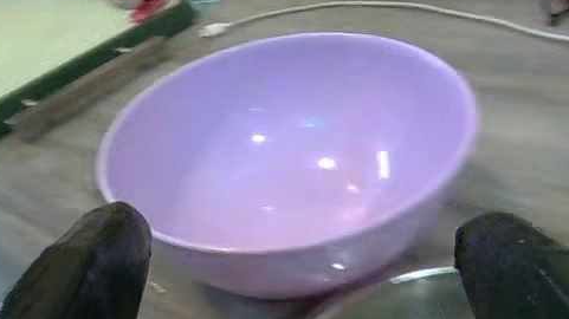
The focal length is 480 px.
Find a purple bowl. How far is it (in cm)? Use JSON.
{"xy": [291, 161], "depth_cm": 23.2}
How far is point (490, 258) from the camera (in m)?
0.09
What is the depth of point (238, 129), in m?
0.23
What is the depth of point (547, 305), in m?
0.07
